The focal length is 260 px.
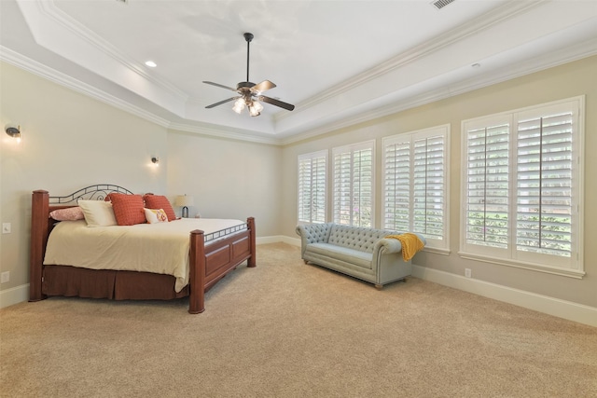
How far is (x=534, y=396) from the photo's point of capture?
1819 mm

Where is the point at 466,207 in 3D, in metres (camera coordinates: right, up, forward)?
(2.38, -0.12, 3.73)

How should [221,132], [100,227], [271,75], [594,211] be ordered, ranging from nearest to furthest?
[594,211], [100,227], [271,75], [221,132]

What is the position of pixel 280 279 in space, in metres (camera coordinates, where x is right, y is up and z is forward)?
(-0.30, -1.30, 4.29)

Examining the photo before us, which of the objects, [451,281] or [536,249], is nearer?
[536,249]

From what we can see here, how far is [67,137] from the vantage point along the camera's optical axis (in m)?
3.77

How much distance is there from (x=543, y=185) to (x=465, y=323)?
183 cm

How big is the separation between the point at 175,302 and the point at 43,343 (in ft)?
3.97

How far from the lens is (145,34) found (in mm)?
3334

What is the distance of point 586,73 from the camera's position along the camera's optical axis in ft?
9.41

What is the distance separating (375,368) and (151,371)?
175 centimetres

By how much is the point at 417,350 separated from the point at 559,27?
135 inches

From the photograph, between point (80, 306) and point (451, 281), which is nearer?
point (80, 306)

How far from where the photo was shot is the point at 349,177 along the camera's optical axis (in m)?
5.59

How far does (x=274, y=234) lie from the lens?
7480mm

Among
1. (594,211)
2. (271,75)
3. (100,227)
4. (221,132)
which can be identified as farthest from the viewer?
(221,132)

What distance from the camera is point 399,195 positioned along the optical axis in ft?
14.9

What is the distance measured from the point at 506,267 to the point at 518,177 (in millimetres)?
1143

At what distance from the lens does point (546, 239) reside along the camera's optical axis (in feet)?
10.1

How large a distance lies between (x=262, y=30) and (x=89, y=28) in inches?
82.9

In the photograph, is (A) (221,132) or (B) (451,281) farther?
(A) (221,132)

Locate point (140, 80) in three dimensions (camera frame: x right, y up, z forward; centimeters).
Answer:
(-258, 193, 431)

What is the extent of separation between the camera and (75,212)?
354cm
